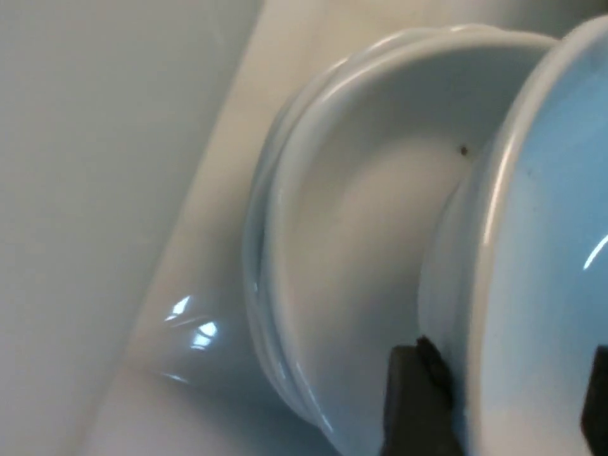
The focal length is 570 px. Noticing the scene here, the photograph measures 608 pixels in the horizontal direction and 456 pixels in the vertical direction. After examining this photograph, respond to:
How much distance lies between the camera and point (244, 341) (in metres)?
0.216

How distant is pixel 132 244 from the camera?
20.5 cm

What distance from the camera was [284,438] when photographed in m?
0.217

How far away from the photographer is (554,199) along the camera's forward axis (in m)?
0.162

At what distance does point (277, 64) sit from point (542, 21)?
0.387 ft

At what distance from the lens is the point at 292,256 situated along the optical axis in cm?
16.7

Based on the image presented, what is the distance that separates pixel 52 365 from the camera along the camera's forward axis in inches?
7.84

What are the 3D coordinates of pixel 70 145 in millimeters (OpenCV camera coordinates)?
(-79, -28, 196)

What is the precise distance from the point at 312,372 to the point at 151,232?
8.0 cm

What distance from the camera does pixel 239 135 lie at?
21.3 centimetres

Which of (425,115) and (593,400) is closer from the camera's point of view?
(593,400)

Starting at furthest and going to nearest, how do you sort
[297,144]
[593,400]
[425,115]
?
[425,115]
[297,144]
[593,400]

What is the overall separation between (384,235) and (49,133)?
0.117m

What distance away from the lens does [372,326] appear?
18.8cm

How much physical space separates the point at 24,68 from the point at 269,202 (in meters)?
0.098

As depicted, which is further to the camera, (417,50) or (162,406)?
(162,406)

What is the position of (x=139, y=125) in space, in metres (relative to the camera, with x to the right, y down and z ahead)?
(-0.058, -0.036, 0.202)

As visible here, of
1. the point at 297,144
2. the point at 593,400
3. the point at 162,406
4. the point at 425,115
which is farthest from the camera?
the point at 162,406

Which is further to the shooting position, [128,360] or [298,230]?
[128,360]

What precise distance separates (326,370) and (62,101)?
0.407 feet

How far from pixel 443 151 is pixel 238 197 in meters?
0.075

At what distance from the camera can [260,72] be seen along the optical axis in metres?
0.214

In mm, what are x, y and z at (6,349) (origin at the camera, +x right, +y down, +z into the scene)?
(-101, 41, 194)
